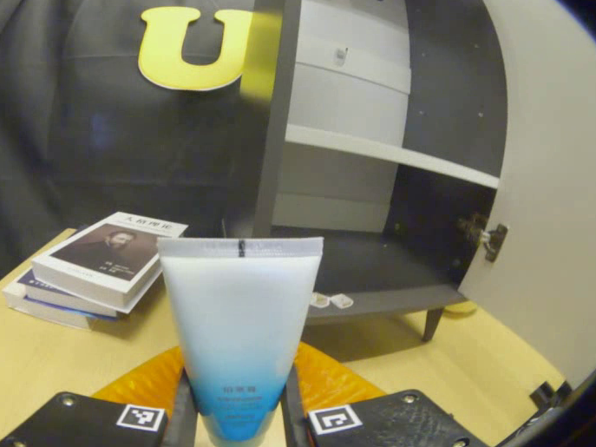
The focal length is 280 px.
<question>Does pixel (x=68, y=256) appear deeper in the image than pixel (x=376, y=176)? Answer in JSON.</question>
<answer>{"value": false}</answer>
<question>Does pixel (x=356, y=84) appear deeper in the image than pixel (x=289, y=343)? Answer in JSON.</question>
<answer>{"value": true}</answer>
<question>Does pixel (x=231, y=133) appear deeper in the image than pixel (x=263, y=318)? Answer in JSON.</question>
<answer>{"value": true}</answer>
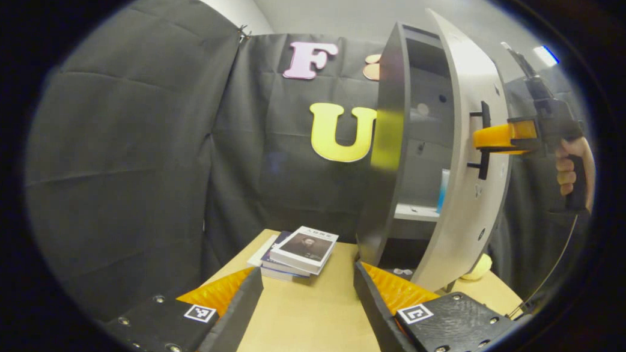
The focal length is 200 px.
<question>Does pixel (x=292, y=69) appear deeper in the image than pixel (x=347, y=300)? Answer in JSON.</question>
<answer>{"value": true}</answer>
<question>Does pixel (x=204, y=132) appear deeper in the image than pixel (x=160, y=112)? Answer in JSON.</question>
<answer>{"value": true}</answer>
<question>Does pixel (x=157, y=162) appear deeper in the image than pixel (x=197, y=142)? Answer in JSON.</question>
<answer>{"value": false}</answer>
